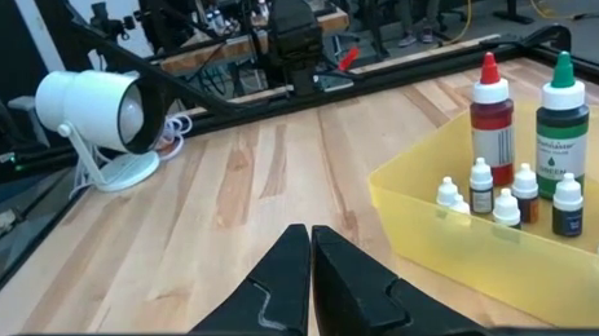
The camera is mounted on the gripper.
[request] What's the distance to pixel 302,291 from the camera position? A rough figure will do.
[reply] About 70 mm.
[request] What's farther from the viewpoint: pixel 484,313 or pixel 554,158?
[reply] Pixel 554,158.
[request] What is the distance between pixel 554,158 and pixel 290,52, measured point to point? A rough figure will do.
[reply] About 465 mm.
